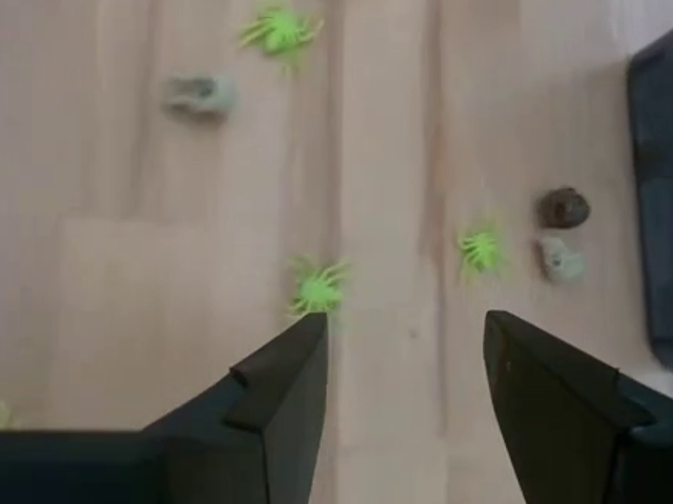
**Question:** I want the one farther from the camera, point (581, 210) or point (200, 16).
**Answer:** Point (581, 210)

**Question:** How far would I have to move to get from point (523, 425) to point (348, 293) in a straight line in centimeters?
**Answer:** About 11.0 centimeters

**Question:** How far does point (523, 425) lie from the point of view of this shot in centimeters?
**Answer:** About 8.4 centimeters

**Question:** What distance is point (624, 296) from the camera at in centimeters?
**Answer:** About 24.9 centimeters

